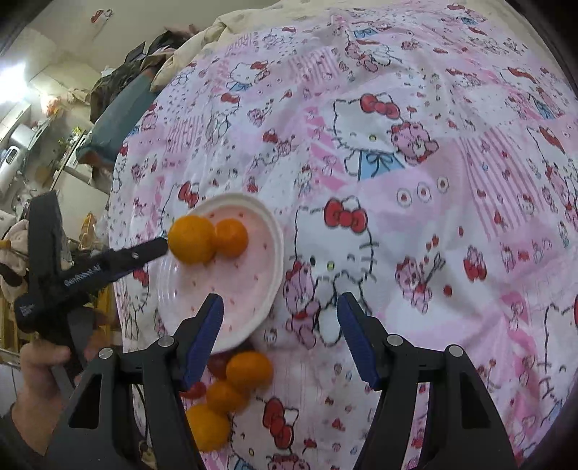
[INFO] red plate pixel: Can't see any red plate
[INFO] the Hello Kitty cloth @ (415, 216) depth from viewpoint (millimetres): 175
[INFO] the tangerine @ (230, 238) depth (from camera) (millimetres): 246
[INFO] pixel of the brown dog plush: No brown dog plush in view
